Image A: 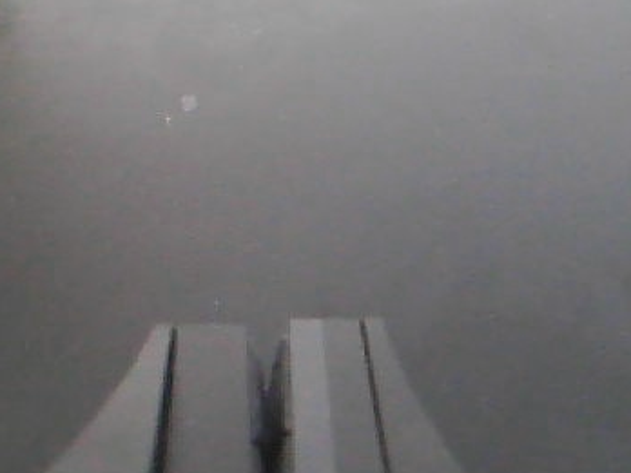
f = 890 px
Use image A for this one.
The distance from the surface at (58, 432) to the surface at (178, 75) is 0.213m.
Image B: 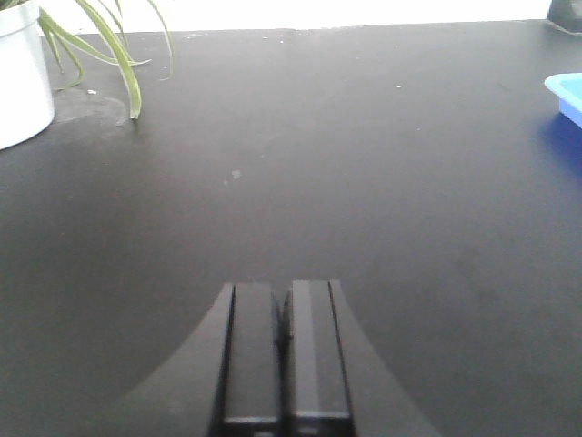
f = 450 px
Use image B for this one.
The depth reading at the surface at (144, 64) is 0.663m.
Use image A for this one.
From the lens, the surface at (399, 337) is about 0.302m away.
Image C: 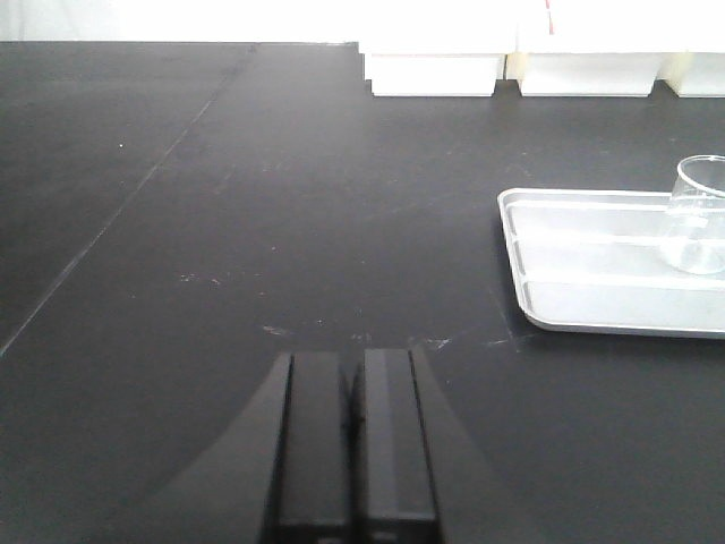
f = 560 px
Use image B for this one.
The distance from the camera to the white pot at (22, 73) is 0.451m.
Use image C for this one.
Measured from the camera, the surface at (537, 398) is 0.282m away.
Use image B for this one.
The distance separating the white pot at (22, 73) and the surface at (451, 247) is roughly 0.434m.
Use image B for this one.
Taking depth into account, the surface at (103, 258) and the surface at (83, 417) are 0.123m apart.
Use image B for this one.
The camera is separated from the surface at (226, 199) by 0.382m.
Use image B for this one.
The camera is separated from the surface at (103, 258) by 0.325m.
